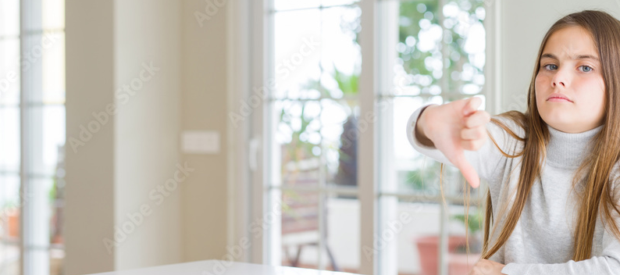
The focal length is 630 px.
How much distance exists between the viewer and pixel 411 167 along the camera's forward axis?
10.6 ft

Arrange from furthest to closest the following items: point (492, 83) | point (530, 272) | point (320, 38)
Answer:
point (320, 38), point (492, 83), point (530, 272)

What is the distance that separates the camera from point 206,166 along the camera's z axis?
3129 millimetres

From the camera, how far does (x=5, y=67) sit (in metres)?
3.74

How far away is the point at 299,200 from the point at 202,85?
0.75 meters

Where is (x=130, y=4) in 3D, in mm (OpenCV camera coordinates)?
(-856, -633, 3028)

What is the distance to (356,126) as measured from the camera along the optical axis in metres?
2.78

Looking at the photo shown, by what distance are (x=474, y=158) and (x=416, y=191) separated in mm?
1407

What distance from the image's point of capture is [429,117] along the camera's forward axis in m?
1.05

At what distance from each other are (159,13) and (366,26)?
1.08 metres

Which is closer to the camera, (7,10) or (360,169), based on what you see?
(360,169)

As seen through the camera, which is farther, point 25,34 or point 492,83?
point 25,34

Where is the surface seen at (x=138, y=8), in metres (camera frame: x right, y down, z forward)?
(-0.82, -0.62, 3.06)

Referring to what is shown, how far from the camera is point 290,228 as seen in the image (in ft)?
10.1

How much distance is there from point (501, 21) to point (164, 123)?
5.56ft

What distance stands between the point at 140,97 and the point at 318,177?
94 cm

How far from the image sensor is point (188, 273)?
116 cm

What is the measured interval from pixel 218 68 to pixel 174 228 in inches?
33.4

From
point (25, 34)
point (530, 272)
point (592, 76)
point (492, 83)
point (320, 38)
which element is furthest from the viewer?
point (25, 34)

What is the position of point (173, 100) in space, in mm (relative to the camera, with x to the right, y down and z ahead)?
(-691, -188, 3215)

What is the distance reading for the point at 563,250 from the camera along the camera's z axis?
1.23 metres

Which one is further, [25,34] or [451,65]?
[25,34]

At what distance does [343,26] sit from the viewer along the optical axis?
2836mm
